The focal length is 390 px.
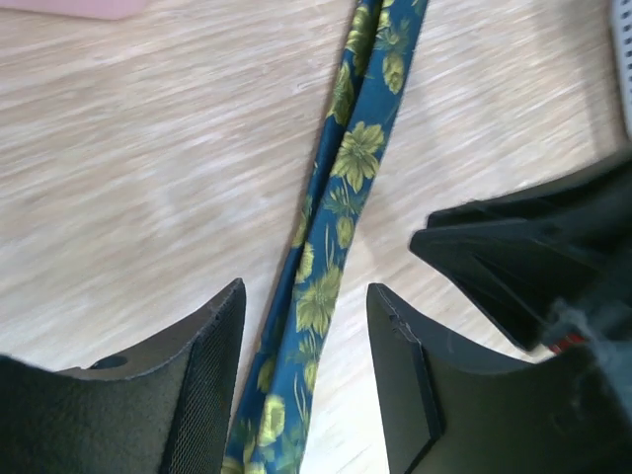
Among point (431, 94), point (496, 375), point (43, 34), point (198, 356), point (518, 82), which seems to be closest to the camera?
point (496, 375)

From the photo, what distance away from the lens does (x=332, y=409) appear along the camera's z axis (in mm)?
265

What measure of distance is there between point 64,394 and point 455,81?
307mm

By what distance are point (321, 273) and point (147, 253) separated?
97 millimetres

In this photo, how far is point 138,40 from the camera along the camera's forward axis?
194 mm

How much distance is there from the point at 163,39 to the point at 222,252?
0.116 m

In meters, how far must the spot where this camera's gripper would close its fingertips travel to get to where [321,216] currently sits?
0.084

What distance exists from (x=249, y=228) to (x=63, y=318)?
10.4cm

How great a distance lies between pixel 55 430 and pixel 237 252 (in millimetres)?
184

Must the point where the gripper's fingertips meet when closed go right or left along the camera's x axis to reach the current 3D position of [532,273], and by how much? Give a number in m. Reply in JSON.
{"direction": "right", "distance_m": 0.093}

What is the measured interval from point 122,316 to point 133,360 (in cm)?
14.5

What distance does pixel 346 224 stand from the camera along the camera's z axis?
0.782ft

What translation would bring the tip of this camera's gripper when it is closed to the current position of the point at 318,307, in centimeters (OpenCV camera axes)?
(0.4, 2.2, 8.1)

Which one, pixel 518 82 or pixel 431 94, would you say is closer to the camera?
pixel 431 94

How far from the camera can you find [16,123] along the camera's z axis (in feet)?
0.576

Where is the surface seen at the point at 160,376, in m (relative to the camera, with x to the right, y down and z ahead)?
(-0.026, 0.023, 0.064)

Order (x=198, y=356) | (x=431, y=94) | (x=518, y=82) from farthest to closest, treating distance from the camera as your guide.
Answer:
1. (x=518, y=82)
2. (x=431, y=94)
3. (x=198, y=356)

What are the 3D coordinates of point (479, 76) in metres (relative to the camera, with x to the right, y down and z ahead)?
(0.125, -0.125, 0.295)

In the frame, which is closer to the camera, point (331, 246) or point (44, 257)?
point (44, 257)

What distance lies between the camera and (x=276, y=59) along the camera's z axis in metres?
0.226

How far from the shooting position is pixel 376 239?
0.268 meters

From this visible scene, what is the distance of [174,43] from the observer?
201 mm

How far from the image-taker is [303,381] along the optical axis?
8.94 inches

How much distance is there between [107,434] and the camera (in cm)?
5.3

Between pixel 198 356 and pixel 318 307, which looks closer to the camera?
pixel 198 356

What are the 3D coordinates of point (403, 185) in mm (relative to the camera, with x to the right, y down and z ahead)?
(61, -38, 273)

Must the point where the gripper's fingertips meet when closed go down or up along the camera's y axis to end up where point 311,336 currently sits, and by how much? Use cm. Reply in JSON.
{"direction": "down", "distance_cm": 3.9}
